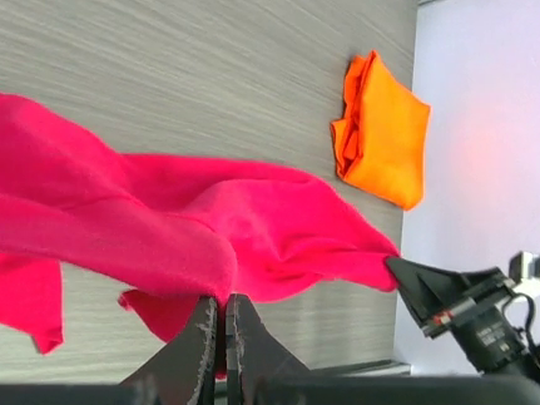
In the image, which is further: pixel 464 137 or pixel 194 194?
pixel 464 137

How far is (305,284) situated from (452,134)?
54.4 cm

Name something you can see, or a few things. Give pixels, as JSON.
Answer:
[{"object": "shirt", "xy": [85, 215]}]

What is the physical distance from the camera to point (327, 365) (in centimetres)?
73.8

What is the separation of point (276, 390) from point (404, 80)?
95.3 centimetres

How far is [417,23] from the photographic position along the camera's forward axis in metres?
0.985

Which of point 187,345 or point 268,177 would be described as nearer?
point 187,345

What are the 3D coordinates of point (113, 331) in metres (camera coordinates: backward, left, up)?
(-0.465, 0.153, -0.126)

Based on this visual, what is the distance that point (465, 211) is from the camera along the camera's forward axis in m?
0.893

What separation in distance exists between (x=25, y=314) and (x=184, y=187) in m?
0.194

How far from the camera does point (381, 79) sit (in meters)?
0.799

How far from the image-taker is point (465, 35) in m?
0.953

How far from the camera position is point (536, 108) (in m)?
0.848

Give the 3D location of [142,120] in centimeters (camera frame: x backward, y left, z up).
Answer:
(-49.8, 13.0, 8.2)

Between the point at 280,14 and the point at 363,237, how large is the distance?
31.4 cm

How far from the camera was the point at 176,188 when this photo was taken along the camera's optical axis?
0.497 m

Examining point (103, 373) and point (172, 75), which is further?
point (172, 75)

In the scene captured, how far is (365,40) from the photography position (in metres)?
0.825
